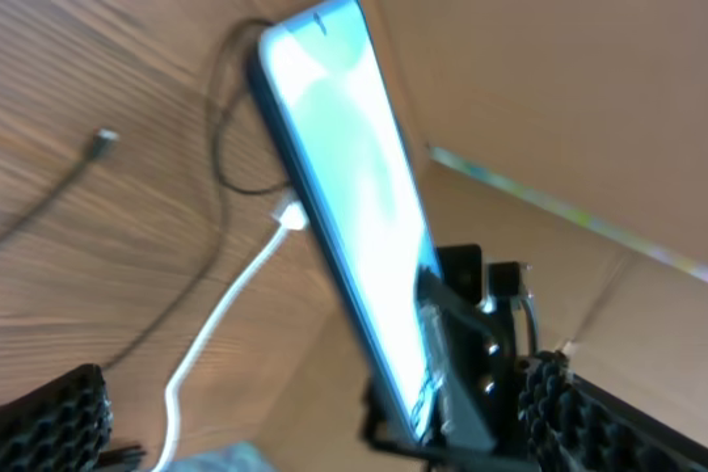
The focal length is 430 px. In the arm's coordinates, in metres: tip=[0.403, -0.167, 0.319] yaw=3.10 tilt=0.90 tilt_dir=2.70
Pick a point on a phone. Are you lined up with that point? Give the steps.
Phone: at (316, 83)
Where the gripper would land if it went straight down: left of the image
Offset right in the image ≈ 0.059 m
Offset up in the image ≈ 0.036 m
Image right, in the arm's axes = (cos(yaw), sin(yaw)) = (cos(3.10), sin(3.10)) = (-0.999, 0.042)
Image up, in the arm's axes = (-sin(yaw), cos(yaw)) = (-0.042, -0.999)
Move = offset right * image right + offset up * image up = 0.059 * (-0.999, 0.042) + 0.036 * (-0.042, -0.999) = (-0.060, -0.033) m
Target = tip + move = (0.403, -0.167) + (-0.060, -0.033) = (0.343, -0.200) m
Distance to move = sqrt((-0.060)^2 + (-0.033)^2) = 0.068 m
Lined up (within 0.02 m)? 0.068 >= 0.02, so no
